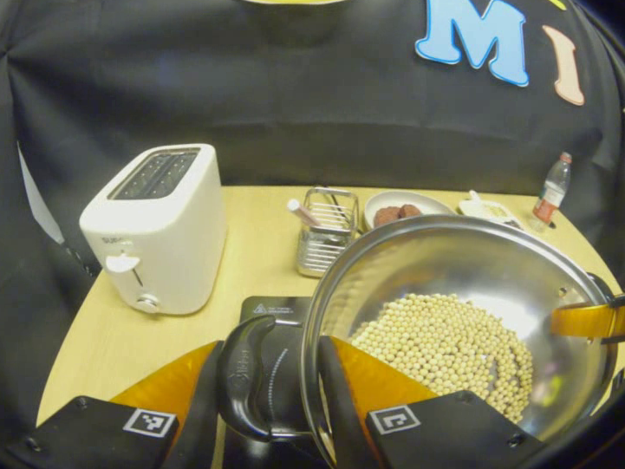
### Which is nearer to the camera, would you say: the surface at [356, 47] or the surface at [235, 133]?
surface at [356, 47]

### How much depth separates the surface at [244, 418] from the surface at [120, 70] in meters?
0.272

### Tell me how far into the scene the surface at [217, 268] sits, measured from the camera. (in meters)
0.400

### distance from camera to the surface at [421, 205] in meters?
0.588

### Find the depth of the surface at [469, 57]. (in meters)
0.427

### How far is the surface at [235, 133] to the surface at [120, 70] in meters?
0.302

